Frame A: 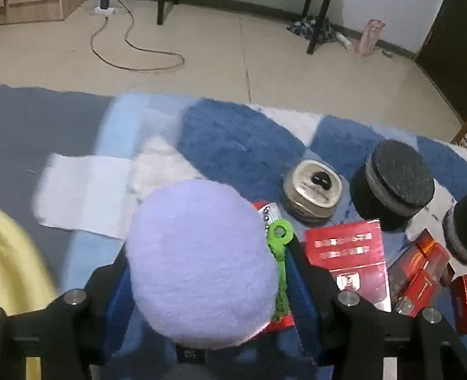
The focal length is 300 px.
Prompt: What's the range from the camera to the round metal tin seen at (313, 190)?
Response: About 20.8 cm.

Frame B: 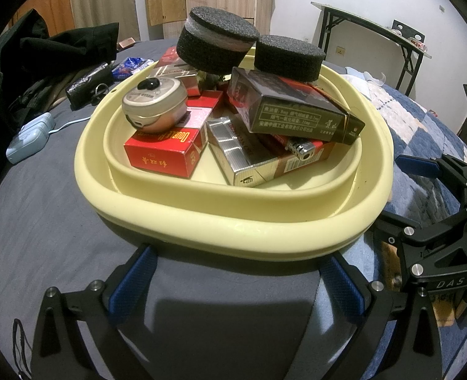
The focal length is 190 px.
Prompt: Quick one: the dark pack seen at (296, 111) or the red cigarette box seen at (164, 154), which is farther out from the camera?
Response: The red cigarette box.

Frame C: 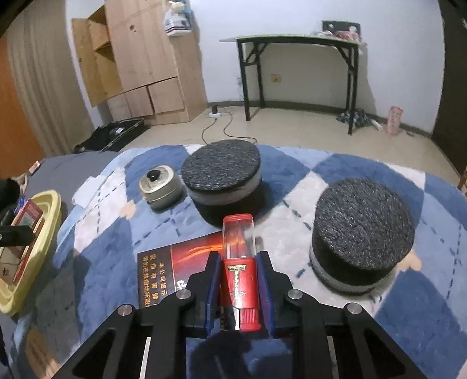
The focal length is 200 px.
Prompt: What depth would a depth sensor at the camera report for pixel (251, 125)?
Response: About 149.6 cm.

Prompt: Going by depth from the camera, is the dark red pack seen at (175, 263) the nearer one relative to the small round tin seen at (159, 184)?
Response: Yes.

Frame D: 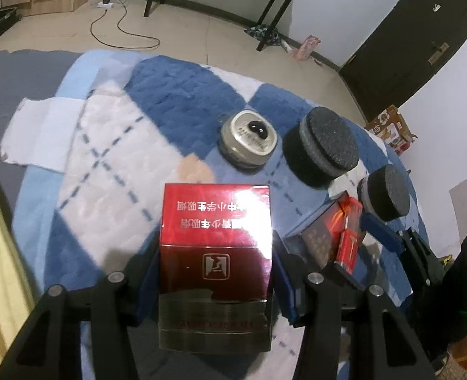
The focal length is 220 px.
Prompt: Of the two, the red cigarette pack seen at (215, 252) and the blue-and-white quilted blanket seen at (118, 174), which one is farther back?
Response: The blue-and-white quilted blanket.

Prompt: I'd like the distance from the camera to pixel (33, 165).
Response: About 10.6 cm.

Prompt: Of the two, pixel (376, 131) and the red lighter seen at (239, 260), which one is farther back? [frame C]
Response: Pixel (376, 131).

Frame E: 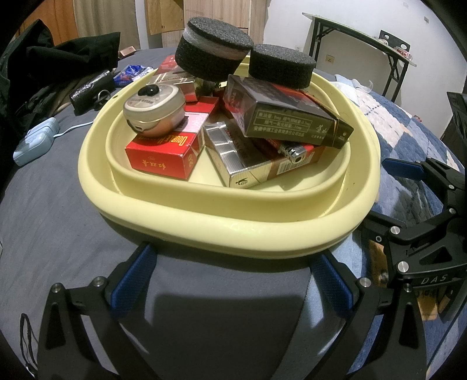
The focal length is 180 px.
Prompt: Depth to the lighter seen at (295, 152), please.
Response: About 10.6 cm.

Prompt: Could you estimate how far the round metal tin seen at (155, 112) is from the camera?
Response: About 9.7 cm.

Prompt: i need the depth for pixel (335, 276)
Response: About 7.7 cm.

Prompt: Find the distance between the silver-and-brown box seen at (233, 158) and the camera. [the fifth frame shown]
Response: About 11.2 cm.

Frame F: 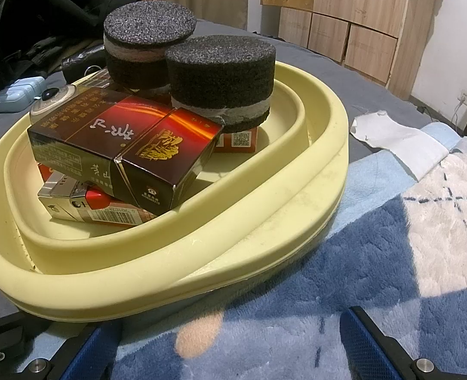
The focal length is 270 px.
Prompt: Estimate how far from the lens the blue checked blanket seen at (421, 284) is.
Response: About 11.9 cm.

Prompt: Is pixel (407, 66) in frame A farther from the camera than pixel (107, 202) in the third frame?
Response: Yes.

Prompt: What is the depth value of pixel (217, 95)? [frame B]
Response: About 14.7 cm.

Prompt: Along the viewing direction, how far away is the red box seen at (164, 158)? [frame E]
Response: About 11.4 cm.

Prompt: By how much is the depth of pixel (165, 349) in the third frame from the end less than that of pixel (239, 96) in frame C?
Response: 172.7 cm.

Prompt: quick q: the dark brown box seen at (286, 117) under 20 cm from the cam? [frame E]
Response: Yes.

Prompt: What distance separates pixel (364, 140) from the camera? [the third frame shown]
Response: About 119.8 cm.

